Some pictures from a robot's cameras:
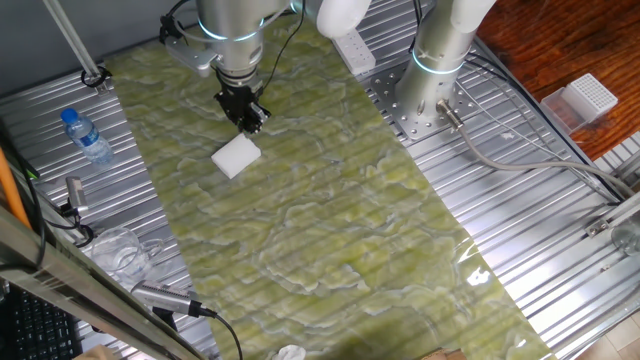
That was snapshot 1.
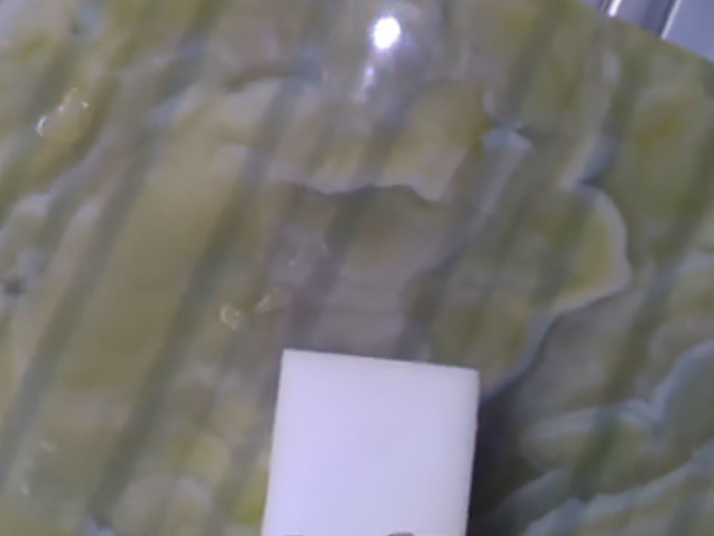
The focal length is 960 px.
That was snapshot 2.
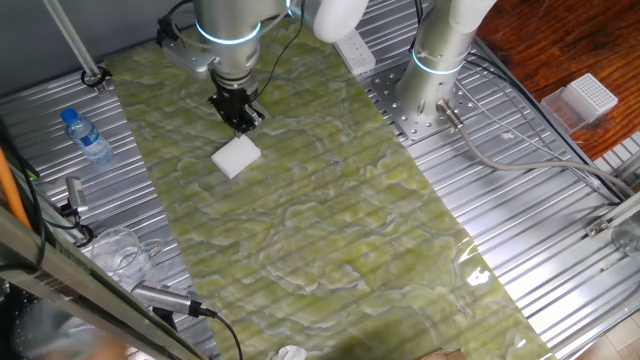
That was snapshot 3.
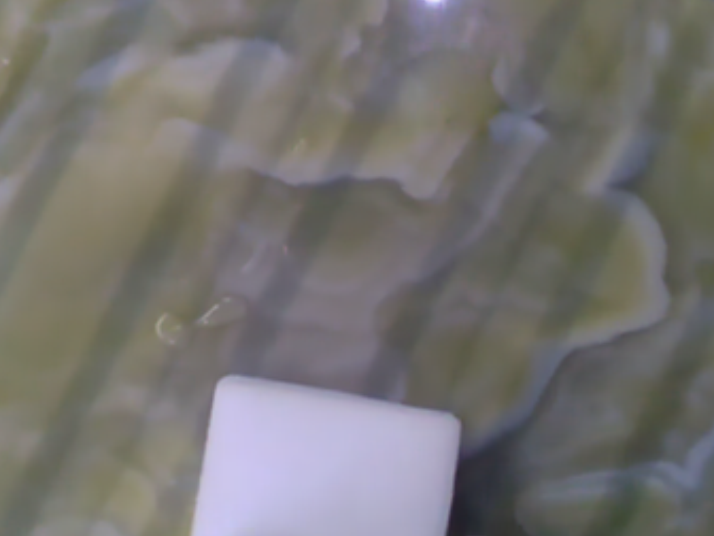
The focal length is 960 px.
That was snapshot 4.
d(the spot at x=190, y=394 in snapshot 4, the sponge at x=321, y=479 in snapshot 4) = 5.5 cm
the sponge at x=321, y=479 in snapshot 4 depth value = 26.0 cm
